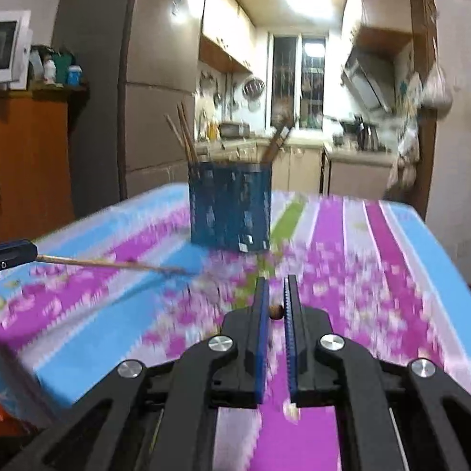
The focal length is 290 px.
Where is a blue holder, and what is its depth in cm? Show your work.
Location: (231, 195)
Edges: (228, 250), (230, 162)
Span in the image = sqrt((230 - 228)^2 + (250 - 162)^2) = 88 px
Actual span ≈ 14.0 cm
Distance = focal length * actual span / span in the image = 290 * 14.0 / 88 = 46.1 cm
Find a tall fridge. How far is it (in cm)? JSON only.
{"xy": [130, 20], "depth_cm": 83.6}
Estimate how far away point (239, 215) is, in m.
0.45
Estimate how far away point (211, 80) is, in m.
3.05
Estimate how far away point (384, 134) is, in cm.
248.4
